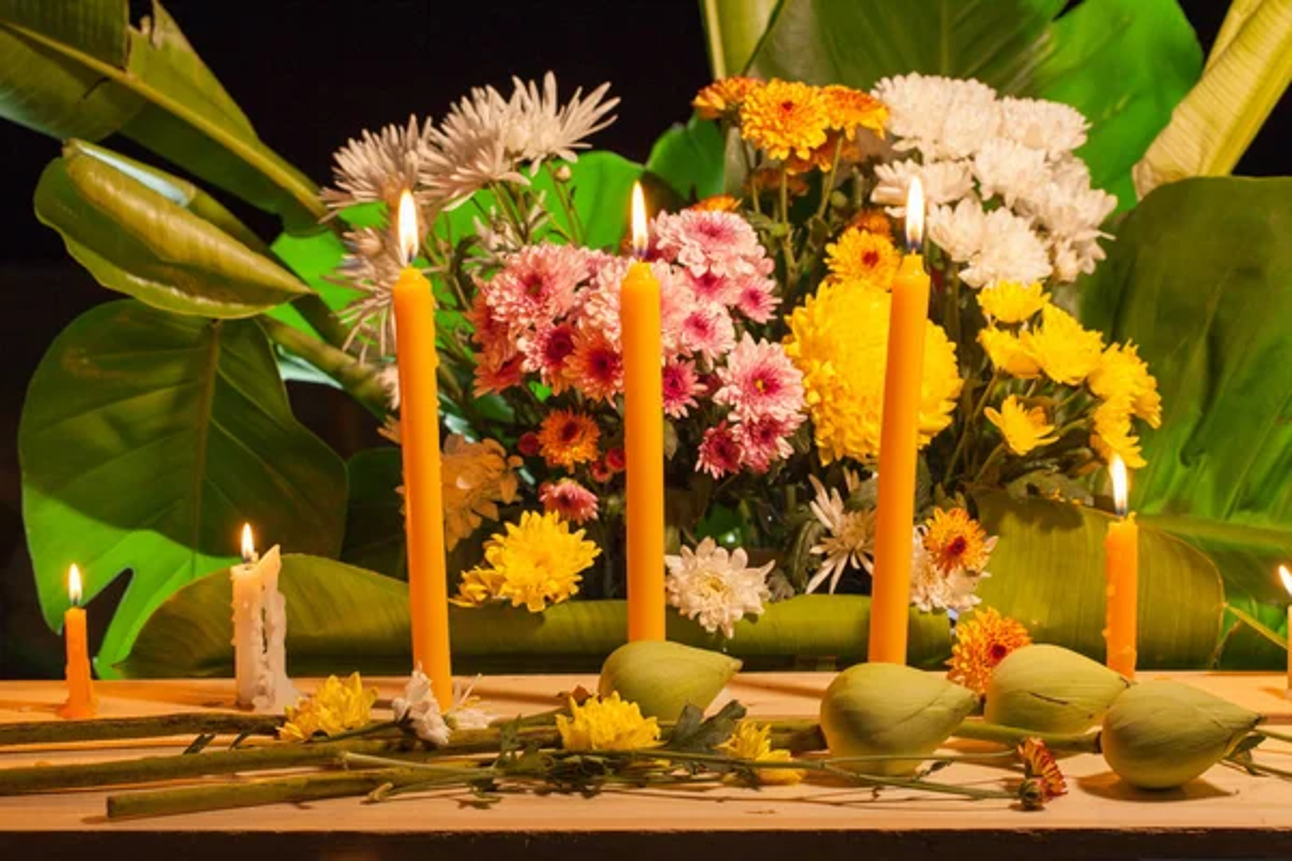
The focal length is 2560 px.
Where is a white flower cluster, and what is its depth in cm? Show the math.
Pixel: (993, 179)
Opposite edges: (877, 85), (1097, 261)
Span in pixels = sqrt((1097 - 877)**2 + (261 - 85)**2) = 282 px
True span ~ 18.9 cm
Depth = focal length * true span / span in pixels = 2560 * 18.9 / 282 = 171.6 cm
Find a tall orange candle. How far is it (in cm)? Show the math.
Pixel: (423, 463)
Opposite edges: (405, 192), (444, 709)
Span in pixels = sqrt((444 - 405)**2 + (709 - 192)**2) = 518 px
True span ~ 28.0 cm
Depth = focal length * true span / span in pixels = 2560 * 28.0 / 518 = 138.4 cm
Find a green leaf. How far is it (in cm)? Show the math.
Pixel: (483, 633)
Opposite edges: (147, 627), (948, 633)
Span in pixels = sqrt((948 - 147)**2 + (633 - 627)**2) = 801 px
True span ~ 50.4 cm
Depth = focal length * true span / span in pixels = 2560 * 50.4 / 801 = 161.1 cm
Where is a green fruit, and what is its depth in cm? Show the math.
Pixel: (1170, 732)
Opposite edges: (1103, 745), (1260, 717)
Span in pixels = sqrt((1260 - 1103)**2 + (745 - 717)**2) = 159 px
True span ~ 8.0 cm
Depth = focal length * true span / span in pixels = 2560 * 8.0 / 159 = 128.8 cm
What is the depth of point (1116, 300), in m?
1.84
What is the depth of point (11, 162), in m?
2.28
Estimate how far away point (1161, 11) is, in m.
1.99
